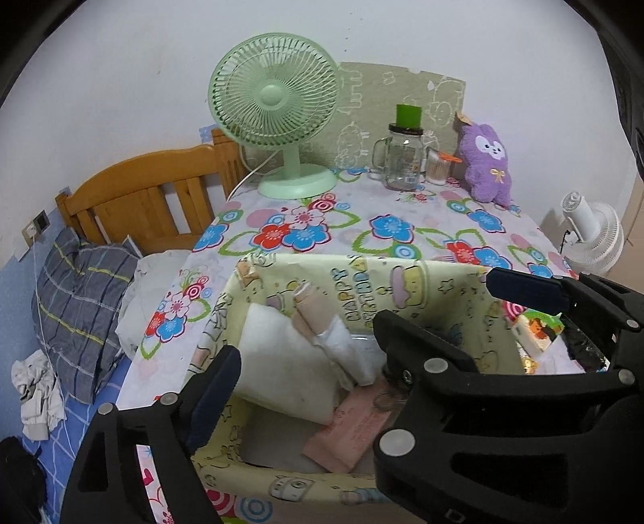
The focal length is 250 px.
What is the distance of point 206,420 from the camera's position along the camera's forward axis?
0.070 metres

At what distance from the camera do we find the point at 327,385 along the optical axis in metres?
0.174

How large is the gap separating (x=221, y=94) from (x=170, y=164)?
0.366 metres

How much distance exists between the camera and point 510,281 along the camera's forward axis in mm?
114

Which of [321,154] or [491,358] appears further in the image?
[321,154]

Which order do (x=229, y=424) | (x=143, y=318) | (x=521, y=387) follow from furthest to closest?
(x=143, y=318)
(x=229, y=424)
(x=521, y=387)

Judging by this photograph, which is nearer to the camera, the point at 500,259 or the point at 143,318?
the point at 500,259

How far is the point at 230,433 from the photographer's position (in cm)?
13.4

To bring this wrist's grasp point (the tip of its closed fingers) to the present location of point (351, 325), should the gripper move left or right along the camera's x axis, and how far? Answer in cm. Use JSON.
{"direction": "right", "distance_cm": 2.4}

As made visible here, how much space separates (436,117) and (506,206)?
0.281 meters

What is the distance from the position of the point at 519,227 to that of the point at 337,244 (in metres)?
0.407

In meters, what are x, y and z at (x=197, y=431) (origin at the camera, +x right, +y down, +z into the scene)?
(-0.043, 0.050, 0.064)

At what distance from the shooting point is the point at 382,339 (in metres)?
0.102

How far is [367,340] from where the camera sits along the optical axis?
22.4 centimetres

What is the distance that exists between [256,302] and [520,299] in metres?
0.187

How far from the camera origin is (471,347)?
163mm

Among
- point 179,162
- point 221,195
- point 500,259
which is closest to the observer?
point 500,259

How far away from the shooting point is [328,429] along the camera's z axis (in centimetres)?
16.3

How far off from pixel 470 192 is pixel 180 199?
0.791 metres

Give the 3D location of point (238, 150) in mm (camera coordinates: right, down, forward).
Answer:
(-218, -328, 533)

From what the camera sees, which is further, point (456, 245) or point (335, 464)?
point (456, 245)

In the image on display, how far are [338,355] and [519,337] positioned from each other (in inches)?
8.70

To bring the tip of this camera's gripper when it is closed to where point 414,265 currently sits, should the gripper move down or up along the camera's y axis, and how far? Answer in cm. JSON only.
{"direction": "up", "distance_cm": 4.7}

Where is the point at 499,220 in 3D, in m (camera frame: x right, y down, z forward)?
(0.365, -0.128, 0.413)

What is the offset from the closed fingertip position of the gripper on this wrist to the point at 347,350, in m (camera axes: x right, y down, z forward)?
(0.017, 0.017, 0.049)

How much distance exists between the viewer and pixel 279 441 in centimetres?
16.2

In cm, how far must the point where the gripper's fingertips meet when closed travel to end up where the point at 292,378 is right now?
4.4
